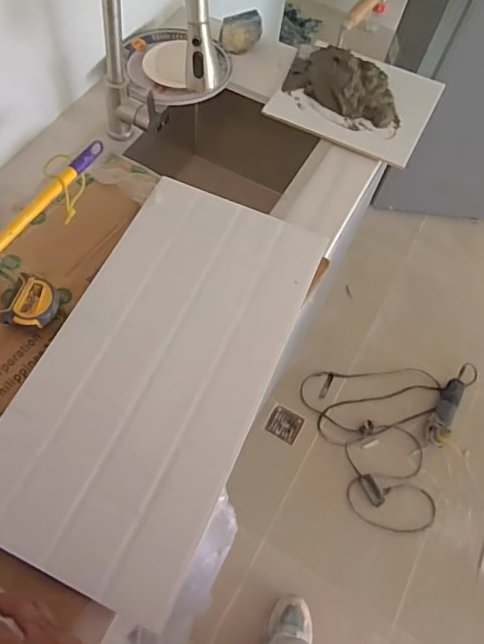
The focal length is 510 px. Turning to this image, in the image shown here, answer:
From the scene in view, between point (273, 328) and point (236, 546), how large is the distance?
108.3 centimetres

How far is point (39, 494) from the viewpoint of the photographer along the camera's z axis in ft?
1.99

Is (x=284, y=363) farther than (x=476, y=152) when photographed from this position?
No

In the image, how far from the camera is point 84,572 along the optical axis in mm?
580

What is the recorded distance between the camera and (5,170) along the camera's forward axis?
89.8 centimetres

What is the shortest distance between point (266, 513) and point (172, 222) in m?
1.12

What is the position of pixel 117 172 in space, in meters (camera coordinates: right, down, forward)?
(-0.224, -0.266, 0.882)

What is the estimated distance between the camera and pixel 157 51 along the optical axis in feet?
3.43

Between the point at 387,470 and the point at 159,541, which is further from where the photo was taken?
the point at 387,470

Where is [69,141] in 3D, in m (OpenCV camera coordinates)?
(-0.348, -0.362, 0.982)

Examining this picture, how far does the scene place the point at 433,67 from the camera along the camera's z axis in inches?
68.71

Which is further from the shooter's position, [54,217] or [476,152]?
[476,152]

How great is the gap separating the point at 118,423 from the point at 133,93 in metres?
0.63

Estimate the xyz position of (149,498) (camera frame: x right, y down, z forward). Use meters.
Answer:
(-0.117, 0.220, 0.623)

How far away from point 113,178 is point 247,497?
1142mm

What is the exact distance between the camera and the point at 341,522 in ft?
5.38

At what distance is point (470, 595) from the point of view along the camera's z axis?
1.64 m

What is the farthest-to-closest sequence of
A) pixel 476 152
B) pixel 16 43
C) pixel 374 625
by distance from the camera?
pixel 476 152 → pixel 374 625 → pixel 16 43

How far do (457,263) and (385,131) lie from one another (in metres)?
1.32

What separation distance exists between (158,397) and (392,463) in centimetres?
127.2

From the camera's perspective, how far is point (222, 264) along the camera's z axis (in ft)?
2.63

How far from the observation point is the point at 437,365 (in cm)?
195.9

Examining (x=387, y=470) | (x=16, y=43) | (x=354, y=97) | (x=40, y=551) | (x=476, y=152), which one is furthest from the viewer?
(x=476, y=152)
